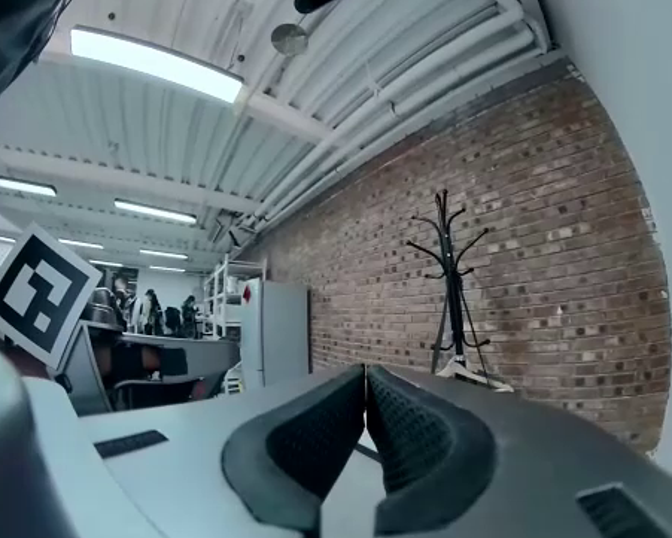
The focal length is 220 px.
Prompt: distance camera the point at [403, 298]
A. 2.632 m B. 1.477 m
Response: B. 1.477 m

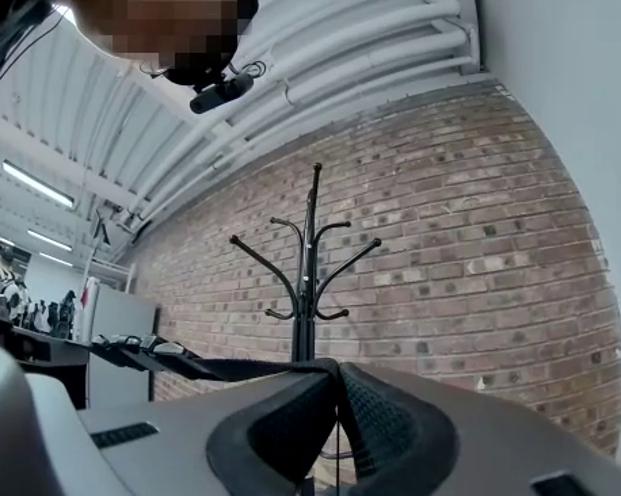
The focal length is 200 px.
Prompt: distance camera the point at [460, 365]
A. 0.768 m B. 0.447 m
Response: B. 0.447 m

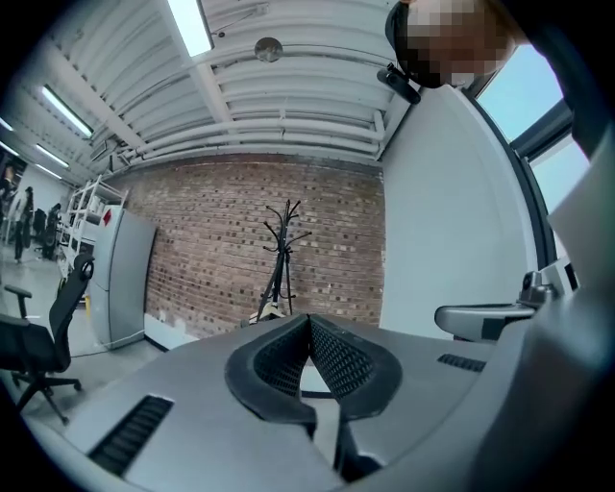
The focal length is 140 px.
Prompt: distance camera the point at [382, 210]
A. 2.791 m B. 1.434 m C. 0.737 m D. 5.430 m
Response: B. 1.434 m

